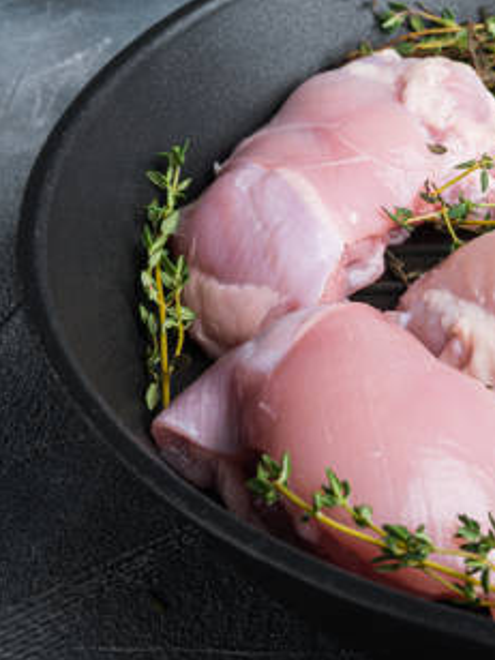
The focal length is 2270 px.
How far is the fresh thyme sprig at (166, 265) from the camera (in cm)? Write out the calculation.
Endpoints: (163, 156), (166, 405)
True span ≈ 6.3 cm
Span in the image = sqrt((166 - 163)^2 + (405 - 156)^2) = 249 px
Distance = focal length * true span / span in the image = 2270 * 6.3 / 249 = 57.4 cm
